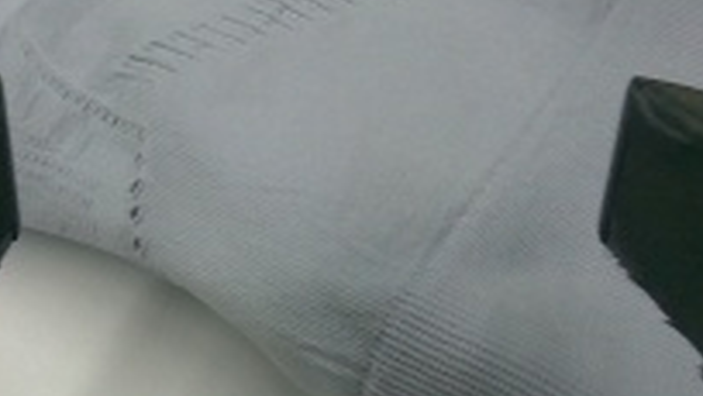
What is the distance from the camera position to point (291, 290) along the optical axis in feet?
0.462

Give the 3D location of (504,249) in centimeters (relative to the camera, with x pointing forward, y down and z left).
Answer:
(14.5, 0.9, -2.8)

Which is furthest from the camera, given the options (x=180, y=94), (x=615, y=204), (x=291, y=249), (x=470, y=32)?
(x=470, y=32)

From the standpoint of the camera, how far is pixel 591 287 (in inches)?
5.70

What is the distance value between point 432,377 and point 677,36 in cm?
10.5

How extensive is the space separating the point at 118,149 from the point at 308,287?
5.7 centimetres

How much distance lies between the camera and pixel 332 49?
0.180 m

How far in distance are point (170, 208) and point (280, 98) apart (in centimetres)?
3.5

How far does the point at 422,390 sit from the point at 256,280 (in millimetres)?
36

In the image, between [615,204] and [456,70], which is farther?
[456,70]

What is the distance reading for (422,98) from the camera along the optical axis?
0.171 meters

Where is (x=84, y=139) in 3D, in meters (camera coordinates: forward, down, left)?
(0.168, -0.014, 0.062)

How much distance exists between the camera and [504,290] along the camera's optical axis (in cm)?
13.9

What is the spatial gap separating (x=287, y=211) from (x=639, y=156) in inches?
2.70

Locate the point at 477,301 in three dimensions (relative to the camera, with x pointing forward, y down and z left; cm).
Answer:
(13.6, 1.8, -2.1)

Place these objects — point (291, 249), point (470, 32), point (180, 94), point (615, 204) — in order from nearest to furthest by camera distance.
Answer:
1. point (615, 204)
2. point (291, 249)
3. point (180, 94)
4. point (470, 32)

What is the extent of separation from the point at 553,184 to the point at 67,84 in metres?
0.114

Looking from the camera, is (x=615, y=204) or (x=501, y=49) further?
(x=501, y=49)

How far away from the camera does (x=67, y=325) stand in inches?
7.46

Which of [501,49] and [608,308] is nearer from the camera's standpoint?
[608,308]

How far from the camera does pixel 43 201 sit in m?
0.173

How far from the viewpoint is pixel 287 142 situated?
0.514ft

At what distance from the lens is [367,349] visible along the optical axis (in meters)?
0.136
